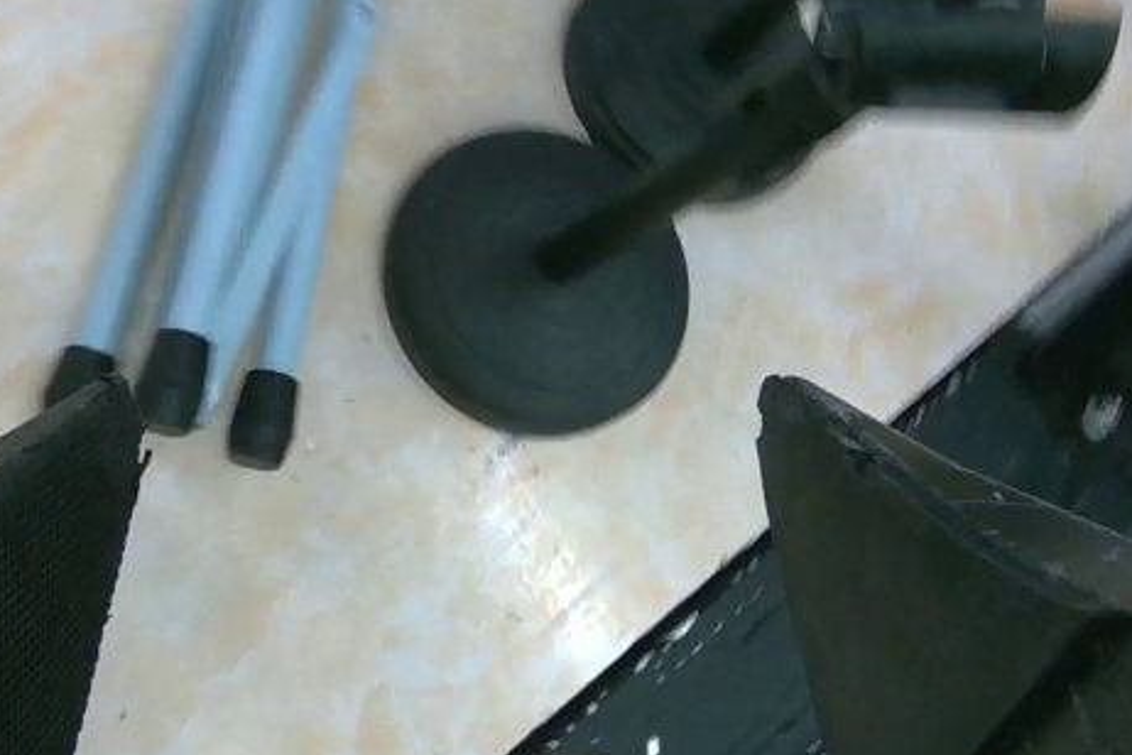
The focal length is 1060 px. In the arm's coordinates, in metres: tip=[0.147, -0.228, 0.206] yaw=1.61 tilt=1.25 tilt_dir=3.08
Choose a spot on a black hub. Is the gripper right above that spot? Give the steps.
Black hub: at (545, 354)
Where the gripper would land: (267, 550)
Offset right in the image: about 0.086 m
Offset up in the image: about 0.066 m
Image right, in the arm's axes = (cos(yaw), sin(yaw)) = (cos(1.61), sin(1.61)) = (-0.039, 0.999)
Image up, in the arm's axes = (-sin(yaw), cos(yaw)) = (-0.999, -0.039)
Move = offset right * image right + offset up * image up = 0.086 * (-0.039, 0.999) + 0.066 * (-0.999, -0.039) = (-0.069, 0.083) m
Target = tip + move = (0.147, -0.228) + (-0.069, 0.083) = (0.078, -0.145) m
Length of the move = sqrt((-0.069)^2 + 0.083^2) = 0.108 m
Lined up (within 0.02 m)? 0.108 >= 0.02, so no
